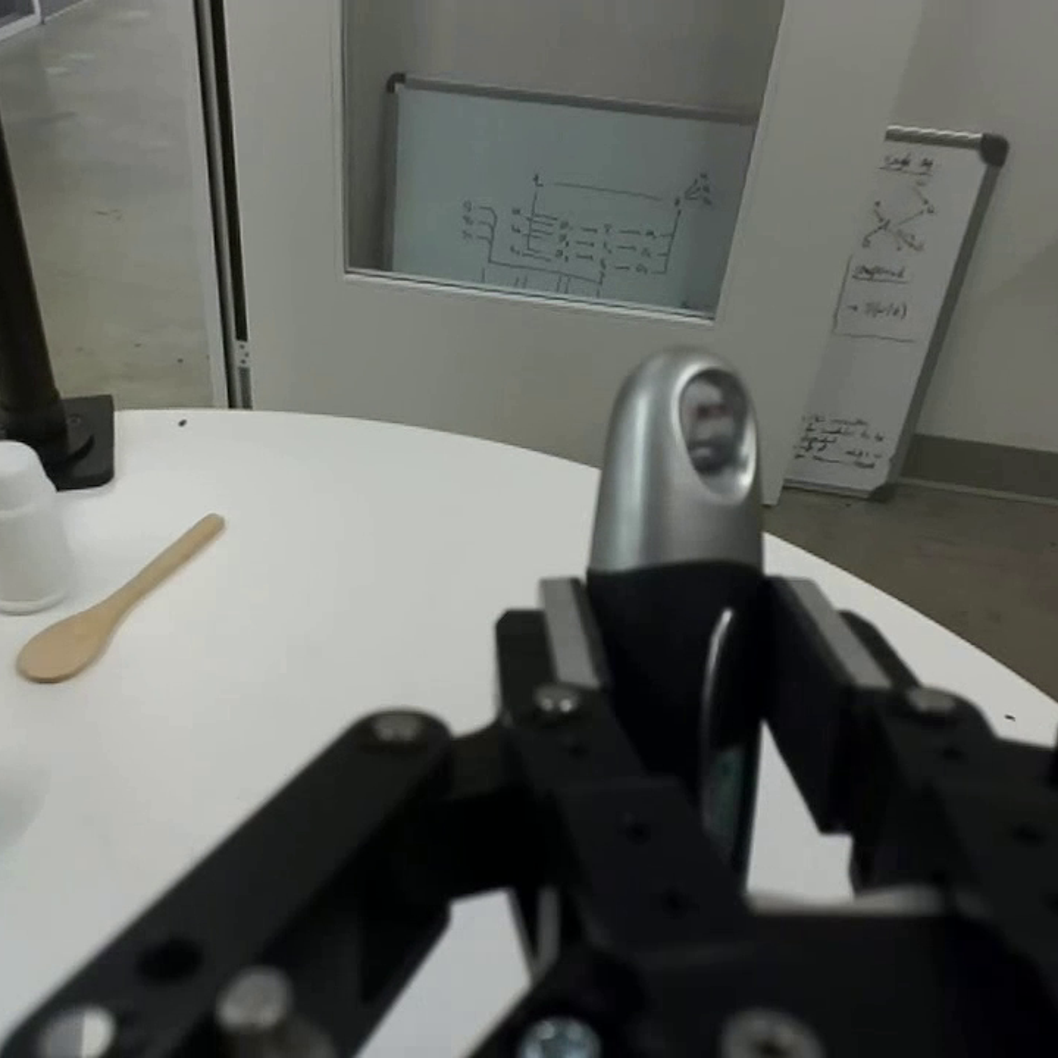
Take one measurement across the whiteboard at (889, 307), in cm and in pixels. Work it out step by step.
Real span ≈ 65.6 cm
Opposite edges: (828, 490), (949, 132)
Span in the image = √((949 − 828)² + (490 − 132)²) = 378 px
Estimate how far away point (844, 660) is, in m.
0.14
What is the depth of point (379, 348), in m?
1.85
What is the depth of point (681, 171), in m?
1.67
